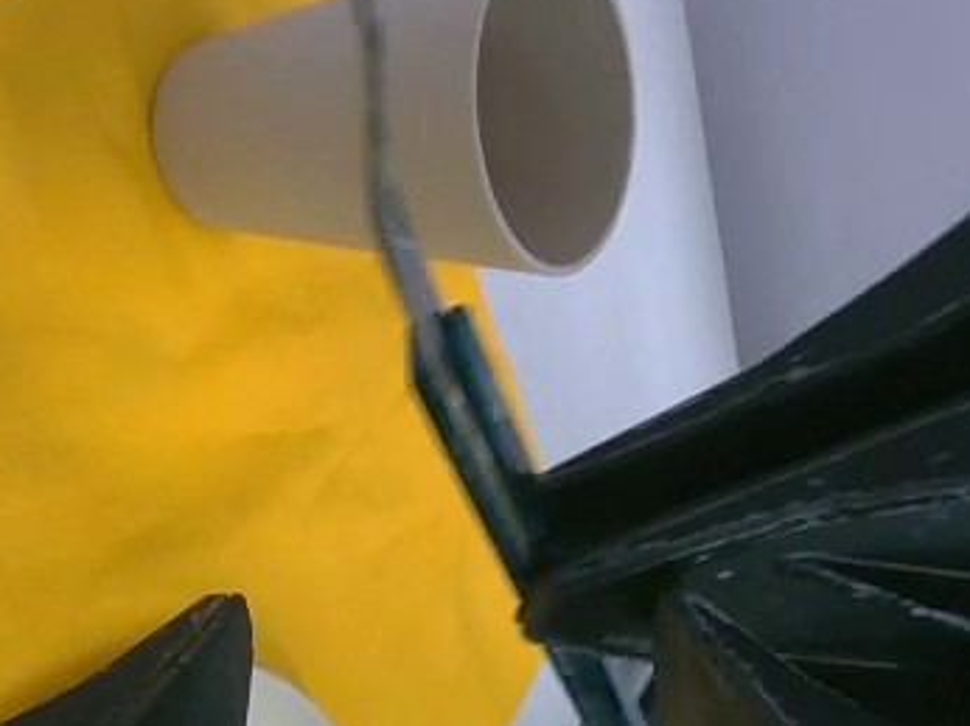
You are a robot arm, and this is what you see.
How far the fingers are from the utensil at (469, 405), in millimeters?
Around 33 millimeters to the utensil at (469, 405).

